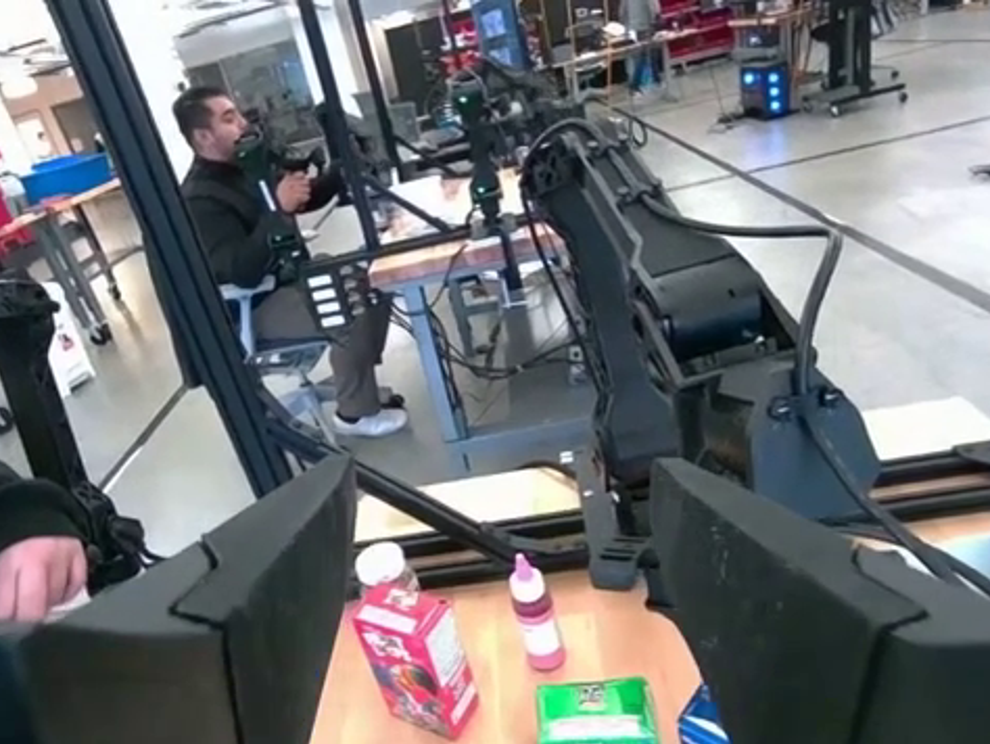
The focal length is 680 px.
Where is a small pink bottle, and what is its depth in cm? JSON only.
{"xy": [535, 609], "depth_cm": 57.0}
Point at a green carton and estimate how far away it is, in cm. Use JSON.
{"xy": [596, 713], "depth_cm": 41.7}
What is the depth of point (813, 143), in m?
5.04
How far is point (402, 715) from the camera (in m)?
0.59
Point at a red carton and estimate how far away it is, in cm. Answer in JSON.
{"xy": [404, 619], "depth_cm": 53.1}
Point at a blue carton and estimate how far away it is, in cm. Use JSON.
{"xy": [65, 176], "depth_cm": 438.8}
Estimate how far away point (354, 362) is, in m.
2.54
